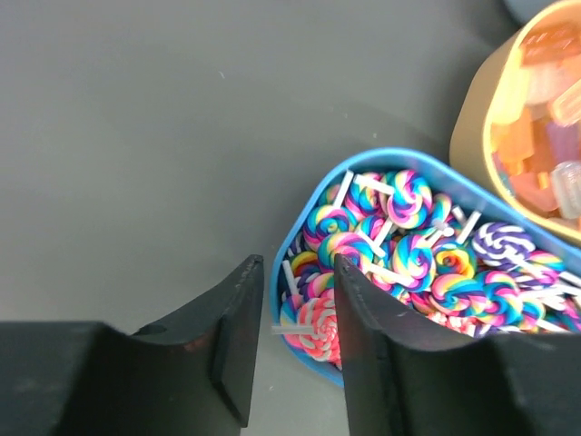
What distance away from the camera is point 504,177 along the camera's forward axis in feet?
0.549

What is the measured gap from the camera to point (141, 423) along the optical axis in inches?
1.80

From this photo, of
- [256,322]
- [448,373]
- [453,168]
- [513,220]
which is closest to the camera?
[448,373]

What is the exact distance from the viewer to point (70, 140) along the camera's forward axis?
0.186 metres

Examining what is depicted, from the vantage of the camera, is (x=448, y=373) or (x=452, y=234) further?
(x=452, y=234)

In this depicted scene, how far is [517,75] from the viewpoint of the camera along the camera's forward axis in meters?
0.162

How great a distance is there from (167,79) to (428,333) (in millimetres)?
179

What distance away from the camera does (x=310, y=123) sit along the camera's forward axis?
18.9 cm

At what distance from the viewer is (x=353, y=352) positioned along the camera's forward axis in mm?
94

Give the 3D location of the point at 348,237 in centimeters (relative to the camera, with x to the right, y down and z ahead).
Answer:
(2.3, 0.8, 15.7)

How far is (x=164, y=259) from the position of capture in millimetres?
187

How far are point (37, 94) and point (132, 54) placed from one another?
55 millimetres

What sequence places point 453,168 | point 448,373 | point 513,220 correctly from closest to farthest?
point 448,373
point 513,220
point 453,168

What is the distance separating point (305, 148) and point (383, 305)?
0.380ft

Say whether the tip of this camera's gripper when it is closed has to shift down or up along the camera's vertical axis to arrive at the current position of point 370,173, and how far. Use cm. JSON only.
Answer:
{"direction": "up", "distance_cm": 4.1}

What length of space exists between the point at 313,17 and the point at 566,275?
0.590ft

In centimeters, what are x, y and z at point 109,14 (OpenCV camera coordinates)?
(-9.9, -10.8, 18.7)

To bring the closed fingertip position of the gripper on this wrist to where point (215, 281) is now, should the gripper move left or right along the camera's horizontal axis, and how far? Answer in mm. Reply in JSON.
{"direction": "left", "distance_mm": 43}

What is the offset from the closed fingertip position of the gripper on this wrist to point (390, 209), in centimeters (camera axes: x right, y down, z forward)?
(4.3, -2.3, 1.3)

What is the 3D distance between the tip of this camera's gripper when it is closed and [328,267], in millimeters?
15

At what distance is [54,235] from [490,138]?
0.737 feet

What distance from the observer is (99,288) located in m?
0.186

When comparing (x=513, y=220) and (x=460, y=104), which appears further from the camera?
(x=460, y=104)

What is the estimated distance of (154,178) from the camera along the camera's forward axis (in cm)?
18.7

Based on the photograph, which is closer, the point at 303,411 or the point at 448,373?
the point at 448,373

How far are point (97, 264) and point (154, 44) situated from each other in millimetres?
121

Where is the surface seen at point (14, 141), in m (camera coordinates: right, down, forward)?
(-0.148, -0.041, 0.186)
